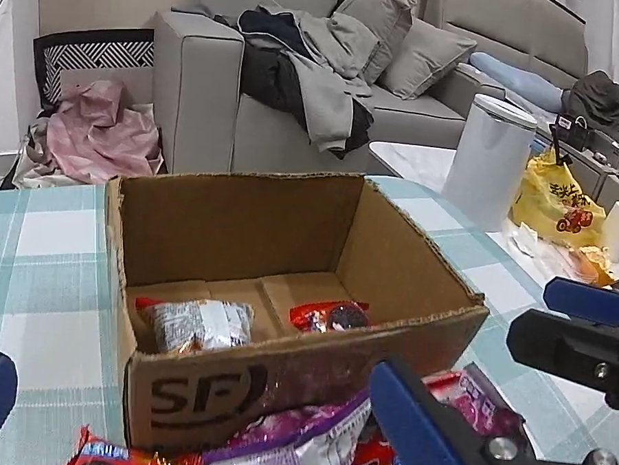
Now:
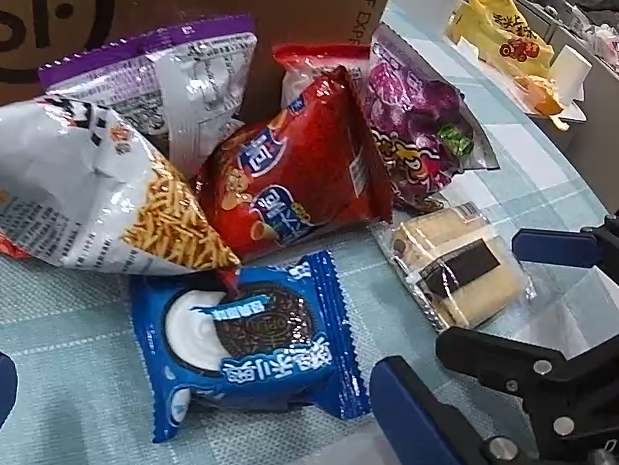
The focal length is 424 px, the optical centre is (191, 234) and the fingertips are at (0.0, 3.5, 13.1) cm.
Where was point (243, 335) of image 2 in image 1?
out of view
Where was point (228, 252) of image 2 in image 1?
out of view
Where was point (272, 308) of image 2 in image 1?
out of view
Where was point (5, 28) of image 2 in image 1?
[169, 402]
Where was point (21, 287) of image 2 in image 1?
out of view
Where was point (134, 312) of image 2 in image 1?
out of view
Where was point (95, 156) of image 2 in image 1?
out of view
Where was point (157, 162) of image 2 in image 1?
out of view
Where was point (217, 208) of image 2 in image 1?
out of view
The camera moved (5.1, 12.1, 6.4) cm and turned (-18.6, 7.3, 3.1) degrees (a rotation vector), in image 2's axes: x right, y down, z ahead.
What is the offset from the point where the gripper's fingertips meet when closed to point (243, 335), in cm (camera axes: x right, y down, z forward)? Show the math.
Match in image 1: out of view, so can't triangulate
Depth ≈ 15.5 cm
Right of the camera = (x − centre x) × depth / focal length = (243 − 191) × 15.5 / 424 = 1.9 cm
Down from the camera = (y − centre y) × depth / focal length = (335 − 234) × 15.5 / 424 = 3.7 cm
Offset = (right, down, depth) − fingertips = (1.9, 3.7, 15.5) − (0.0, 3.5, 13.1) = (1.9, 0.2, 2.4) cm
Would the fingertips close on that exact spot? no
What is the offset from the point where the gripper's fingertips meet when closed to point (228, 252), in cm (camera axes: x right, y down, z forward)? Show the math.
Match in image 1: out of view, so can't triangulate
Depth ≈ 16.7 cm
Right of the camera = (x − centre x) × depth / focal length = (228 − 191) × 16.7 / 424 = 1.5 cm
Down from the camera = (y − centre y) × depth / focal length = (252 − 234) × 16.7 / 424 = 0.7 cm
Offset = (right, down, depth) − fingertips = (1.5, 0.7, 16.7) − (0.0, 3.5, 13.1) = (1.5, -2.8, 3.6) cm
Would the fingertips close on that exact spot? no
